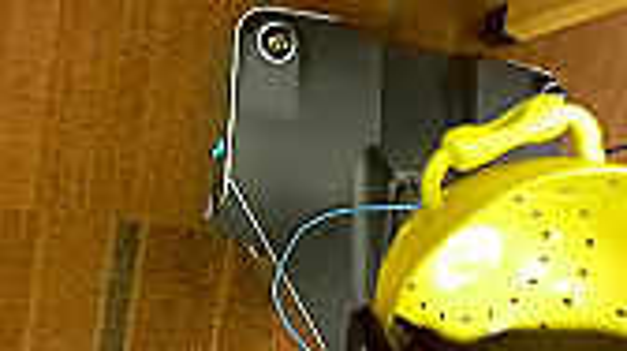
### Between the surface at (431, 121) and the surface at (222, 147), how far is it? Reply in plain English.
Roughly 37.0 cm in a straight line.

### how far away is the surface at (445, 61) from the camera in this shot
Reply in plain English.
I'd estimate 63.7 cm.

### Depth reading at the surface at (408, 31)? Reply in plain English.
87.6 cm.

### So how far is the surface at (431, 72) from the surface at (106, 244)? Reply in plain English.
Somewhere around 72.2 cm.

